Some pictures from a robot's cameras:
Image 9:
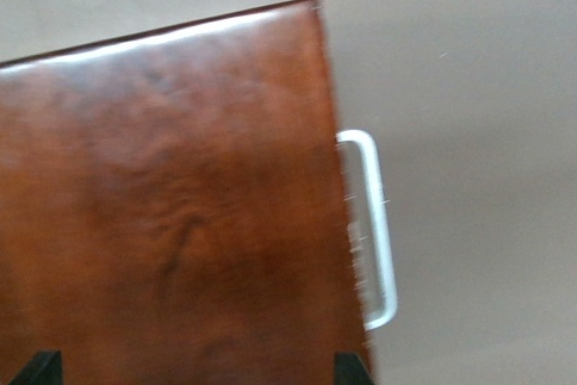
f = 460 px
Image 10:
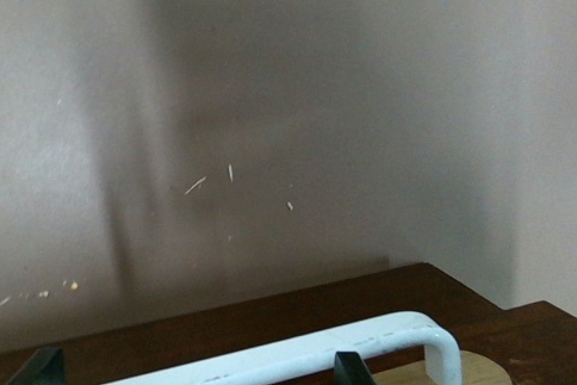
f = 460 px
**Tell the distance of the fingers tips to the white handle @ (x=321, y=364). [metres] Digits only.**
0.048

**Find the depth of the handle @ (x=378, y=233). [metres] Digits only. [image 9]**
0.520

